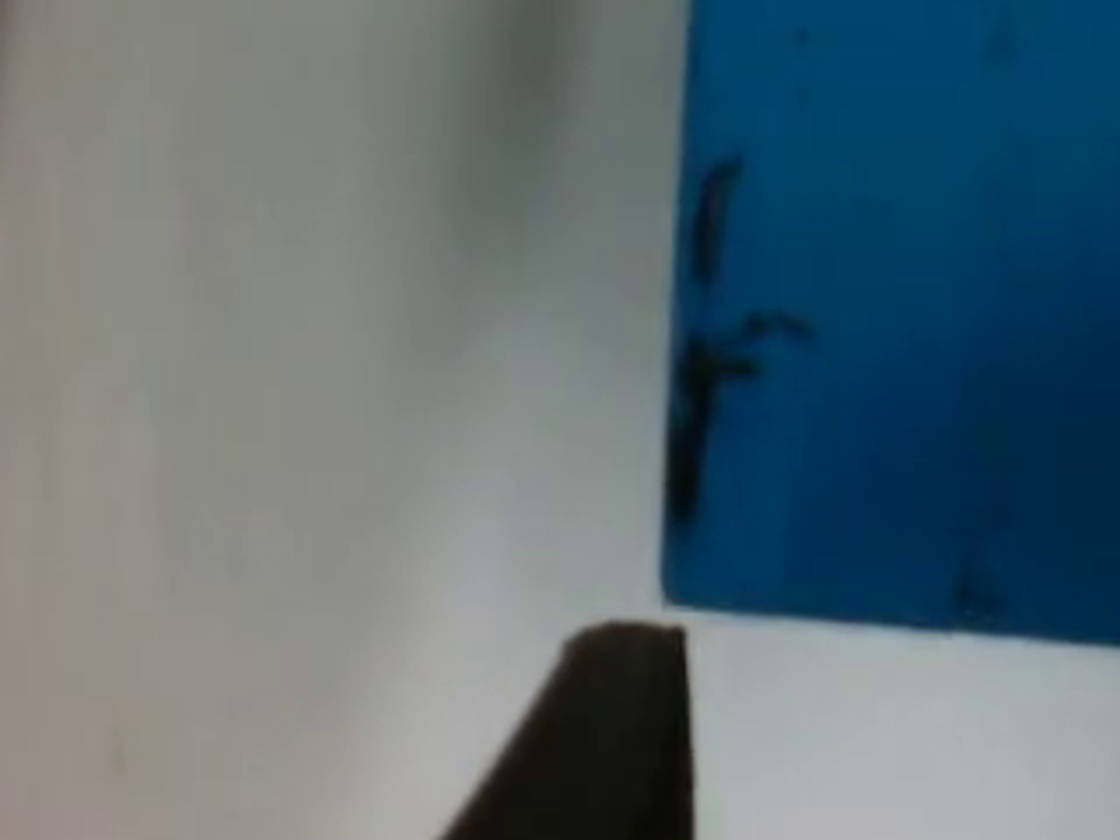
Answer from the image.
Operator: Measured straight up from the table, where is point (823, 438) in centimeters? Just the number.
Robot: 5.0
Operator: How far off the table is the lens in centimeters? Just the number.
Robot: 17.9
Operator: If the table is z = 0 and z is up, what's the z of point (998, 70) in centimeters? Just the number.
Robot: 4.9
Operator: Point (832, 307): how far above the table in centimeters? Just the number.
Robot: 5.0
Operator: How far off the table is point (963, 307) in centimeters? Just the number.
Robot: 5.0
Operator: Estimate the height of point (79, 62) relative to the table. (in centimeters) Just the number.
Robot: 0.0
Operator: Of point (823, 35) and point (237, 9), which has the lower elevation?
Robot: point (237, 9)
